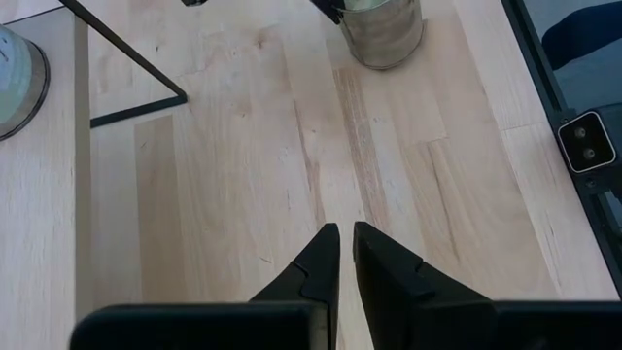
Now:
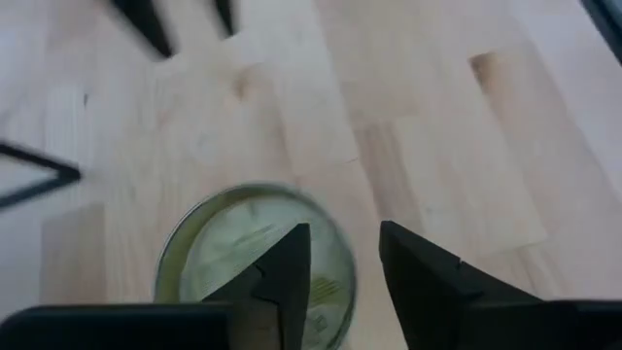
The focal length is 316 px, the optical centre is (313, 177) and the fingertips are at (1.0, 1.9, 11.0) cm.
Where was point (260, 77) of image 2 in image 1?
[274, 34]
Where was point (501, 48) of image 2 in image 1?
[435, 16]
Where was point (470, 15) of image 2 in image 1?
out of view
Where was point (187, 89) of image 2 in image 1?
[225, 42]
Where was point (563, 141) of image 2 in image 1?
[465, 79]
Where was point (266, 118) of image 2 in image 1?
[276, 62]
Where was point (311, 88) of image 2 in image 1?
[307, 43]
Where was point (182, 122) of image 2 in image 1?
[221, 64]
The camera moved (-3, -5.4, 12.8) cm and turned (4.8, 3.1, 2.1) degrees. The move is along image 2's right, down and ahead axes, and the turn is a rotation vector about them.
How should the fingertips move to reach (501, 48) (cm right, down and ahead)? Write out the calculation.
In image 1: (435, 16)
Lens distortion: small
With the camera's turn undone = (435, 16) rotated by (-4.8, -3.1, -2.1) degrees = (406, 47)
Disparity in x = 406 − 501 = -95 px
Pixels from centre = 406 − 313 = 93 px
Depth = (focal length × move right − pixels from centre × move ahead) ÷ disparity = (316 × (-3) − 93 × 12.8) ÷ (-95) = (-948 − 1190.4) ÷ (-95) = -2138.4 ÷ (-95) = 22.5 cm
Right of the camera ≈ 13.5 cm
Down from the camera ≈ -9.4 cm
Offset = (right, down, depth) − fingertips = (13.5, -9.4, 22.5) − (1.0, 1.9, 11.0) = (12.5, -11.3, 11.5) cm
Would closing now pinch that exact spot? no
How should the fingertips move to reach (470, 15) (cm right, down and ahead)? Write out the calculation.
In image 1: out of view, so can't triangulate
Depth ≈ 23.9 cm
Right of the camera ≈ 12.1 cm
Down from the camera ≈ -12.5 cm
Offset = (right, down, depth) − fingertips = (12.1, -12.5, 23.9) − (1.0, 1.9, 11.0) = (11.1, -14.4, 12.9) cm
Would closing now pinch that exact spot? no
